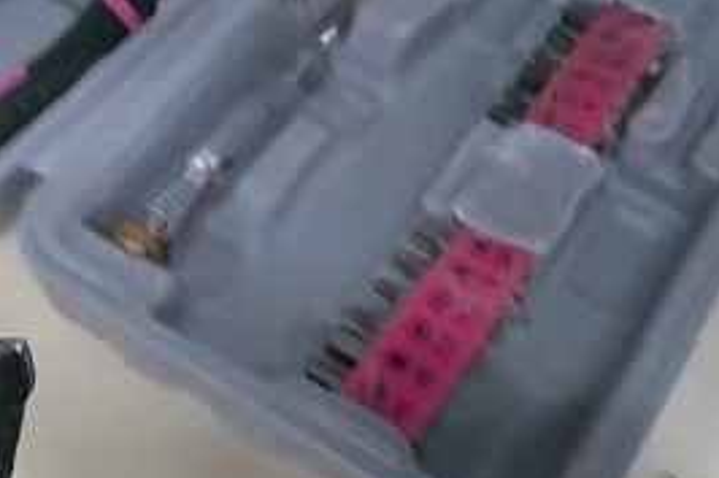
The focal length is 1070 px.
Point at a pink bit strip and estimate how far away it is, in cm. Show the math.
Position in the image: (444, 322)
Endpoints: (404, 301), (477, 352)
Apparent size = √((477 - 404)² + (352 - 301)²) = 89 px
Real size ≈ 1.6 cm
Distance from the camera = focal length · real size / apparent size = 1070 · 1.6 / 89 = 19.2 cm
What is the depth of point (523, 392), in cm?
20.3
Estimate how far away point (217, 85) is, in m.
0.229
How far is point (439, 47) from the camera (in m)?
0.246
